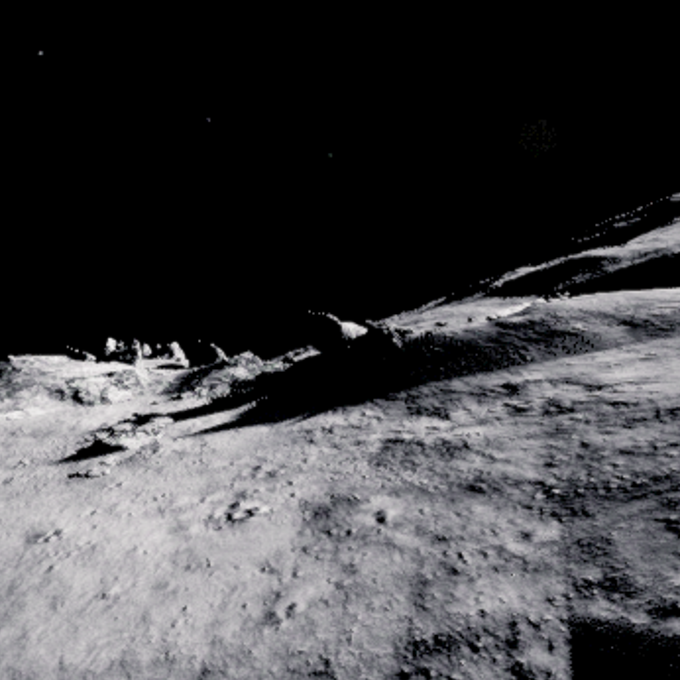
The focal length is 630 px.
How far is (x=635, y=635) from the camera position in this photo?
855cm

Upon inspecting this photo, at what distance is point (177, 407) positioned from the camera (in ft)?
131

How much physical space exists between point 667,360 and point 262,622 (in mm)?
17305

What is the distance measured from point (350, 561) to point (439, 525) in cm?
209

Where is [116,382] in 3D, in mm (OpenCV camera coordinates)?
(-14770, 2606, 45798)

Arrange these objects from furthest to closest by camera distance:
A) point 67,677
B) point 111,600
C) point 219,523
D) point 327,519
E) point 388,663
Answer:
point 219,523 → point 327,519 → point 111,600 → point 67,677 → point 388,663

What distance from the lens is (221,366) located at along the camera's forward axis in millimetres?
47318

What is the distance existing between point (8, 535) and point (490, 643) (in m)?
16.5

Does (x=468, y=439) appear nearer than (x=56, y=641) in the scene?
No

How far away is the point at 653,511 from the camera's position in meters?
11.5

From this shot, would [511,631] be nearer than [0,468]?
Yes

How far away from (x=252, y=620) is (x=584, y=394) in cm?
1416

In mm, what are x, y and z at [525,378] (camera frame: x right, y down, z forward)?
(8173, 1646, 26933)

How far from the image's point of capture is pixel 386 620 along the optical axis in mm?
11442

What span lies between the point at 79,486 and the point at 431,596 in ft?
58.1

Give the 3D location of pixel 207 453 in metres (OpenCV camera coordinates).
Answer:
(-5.29, 4.54, 27.84)

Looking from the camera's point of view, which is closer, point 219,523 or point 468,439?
point 219,523

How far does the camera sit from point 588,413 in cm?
1967

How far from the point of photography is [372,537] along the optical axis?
1506 centimetres

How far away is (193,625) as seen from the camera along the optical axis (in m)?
13.4

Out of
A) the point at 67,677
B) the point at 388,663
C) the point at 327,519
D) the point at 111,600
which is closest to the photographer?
the point at 388,663

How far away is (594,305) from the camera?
35.0 metres

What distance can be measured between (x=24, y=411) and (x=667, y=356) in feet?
120
